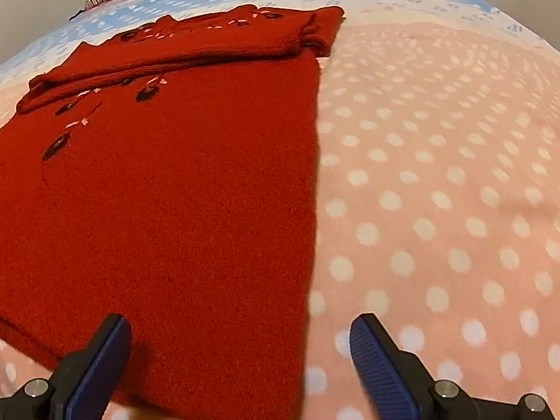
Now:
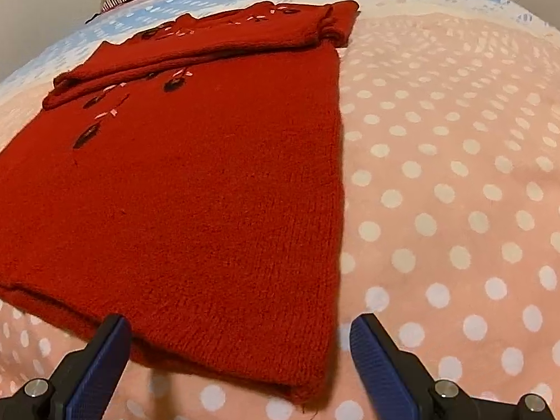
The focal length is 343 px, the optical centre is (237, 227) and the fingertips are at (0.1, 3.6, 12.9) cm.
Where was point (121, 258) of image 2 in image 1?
[88, 285]
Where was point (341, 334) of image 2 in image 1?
[307, 380]
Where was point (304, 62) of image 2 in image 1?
[283, 73]
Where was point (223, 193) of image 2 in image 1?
[194, 219]
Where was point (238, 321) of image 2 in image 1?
[200, 366]
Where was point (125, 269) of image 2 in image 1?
[91, 299]
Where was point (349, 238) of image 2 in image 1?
[319, 276]
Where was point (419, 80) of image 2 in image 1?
[403, 97]
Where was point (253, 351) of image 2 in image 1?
[214, 401]
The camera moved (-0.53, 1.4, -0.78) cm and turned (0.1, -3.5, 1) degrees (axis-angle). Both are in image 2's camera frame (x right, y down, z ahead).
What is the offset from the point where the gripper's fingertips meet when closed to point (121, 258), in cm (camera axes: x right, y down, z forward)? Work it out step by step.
In image 1: (88, 285)
Lens distortion: too large to triangulate
Depth by eye ≈ 15.6 cm
Right of the camera ≈ -5.6 cm
Down from the camera ≈ 1.5 cm
Offset = (right, down, depth) − fingertips = (-5.6, 1.5, 15.6) − (0.1, 3.6, 12.9) = (-5.7, -2.1, 2.7) cm
If I closed now, would that point be between the fingertips? no
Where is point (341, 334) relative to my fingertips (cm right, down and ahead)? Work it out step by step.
In image 1: (307, 380)
Lens distortion: too large to triangulate
Depth by eye ≈ 11.4 cm
Right of the camera ≈ 3.7 cm
Down from the camera ≈ 3.8 cm
Offset = (right, down, depth) − fingertips = (3.7, 3.8, 11.4) − (0.1, 3.6, 12.9) = (3.6, 0.2, -1.5) cm
If I closed now, would that point be between the fingertips? maybe
